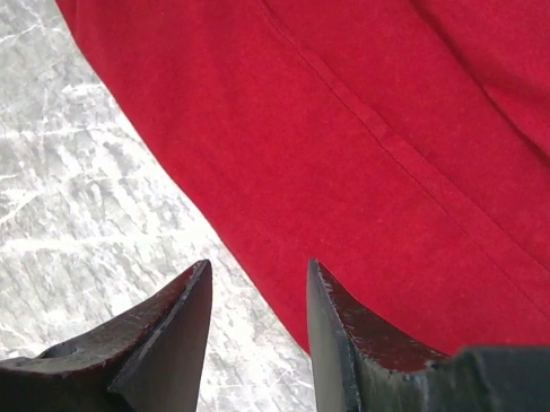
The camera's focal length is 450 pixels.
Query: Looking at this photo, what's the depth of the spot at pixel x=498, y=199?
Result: approximately 23.0 cm
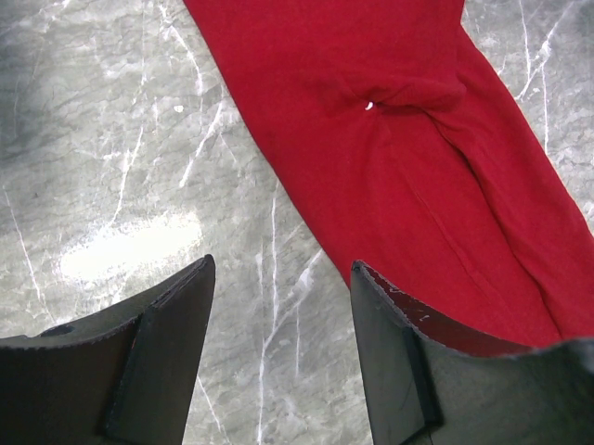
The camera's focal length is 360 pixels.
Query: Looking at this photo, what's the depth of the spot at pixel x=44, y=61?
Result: approximately 28.3 cm
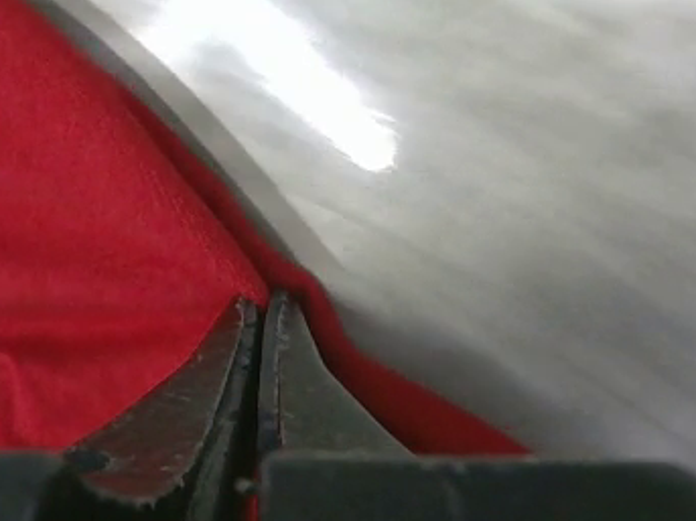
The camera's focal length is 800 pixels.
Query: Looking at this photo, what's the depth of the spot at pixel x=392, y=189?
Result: approximately 13.5 cm
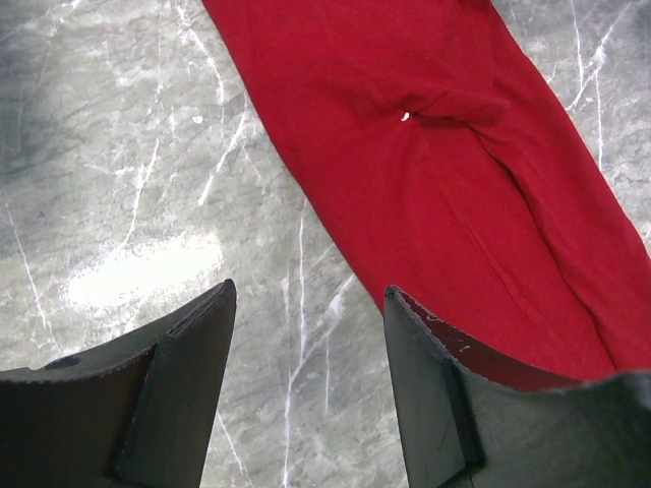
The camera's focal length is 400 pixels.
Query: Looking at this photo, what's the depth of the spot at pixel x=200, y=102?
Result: approximately 30.7 cm
